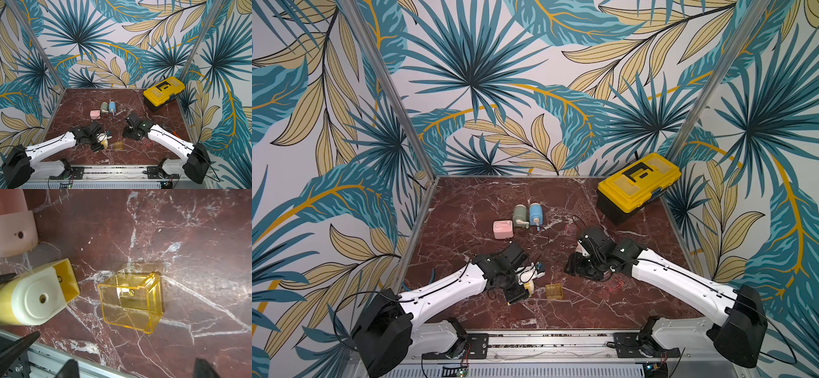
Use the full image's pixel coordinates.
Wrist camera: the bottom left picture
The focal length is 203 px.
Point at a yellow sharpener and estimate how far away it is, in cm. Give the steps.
Pixel: (35, 300)
Edge pixels: (22, 274), (44, 323)
Size in the image = sqrt((44 - 22)**2 + (323 - 274)**2) = 54 px
Real size ~ 5.1 cm
Distance = focal length * real size / size in the image = 203 * 5.1 / 54 = 19.2 cm
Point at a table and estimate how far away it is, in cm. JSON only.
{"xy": [195, 201], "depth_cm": 18.2}
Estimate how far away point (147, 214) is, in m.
0.204
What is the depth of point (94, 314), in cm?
27.1
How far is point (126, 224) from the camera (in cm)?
21.7
